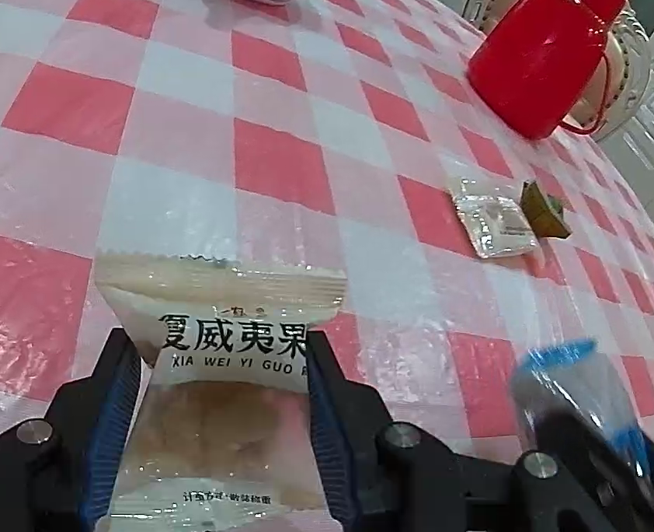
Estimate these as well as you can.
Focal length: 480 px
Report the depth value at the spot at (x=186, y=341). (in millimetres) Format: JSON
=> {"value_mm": 97}
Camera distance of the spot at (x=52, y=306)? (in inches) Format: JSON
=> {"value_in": 5.3}
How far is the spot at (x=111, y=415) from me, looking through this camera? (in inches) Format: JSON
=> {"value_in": 3.4}
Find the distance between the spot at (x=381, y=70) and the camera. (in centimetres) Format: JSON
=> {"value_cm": 40.0}
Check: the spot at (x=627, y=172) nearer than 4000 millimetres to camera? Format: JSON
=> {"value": true}
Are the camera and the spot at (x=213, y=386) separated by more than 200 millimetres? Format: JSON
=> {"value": false}
